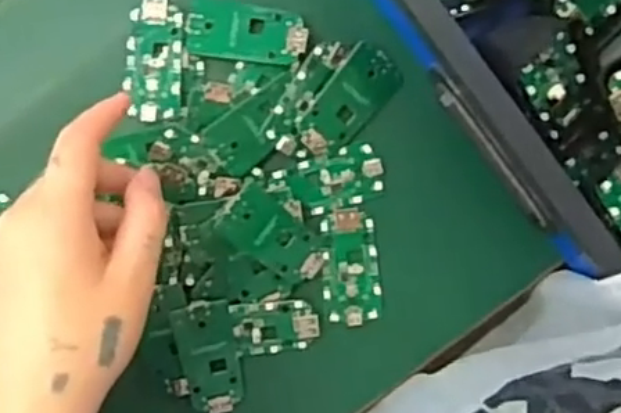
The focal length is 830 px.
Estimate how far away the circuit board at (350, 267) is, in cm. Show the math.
Endpoints: (347, 206), (355, 328)
True size ~ 6.8 cm
Size in pixels = sqrt((355 - 347)**2 + (328 - 206)**2) = 122 px
Depth = focal length * true size / size in pixels = 830 * 6.8 / 122 = 46.3 cm
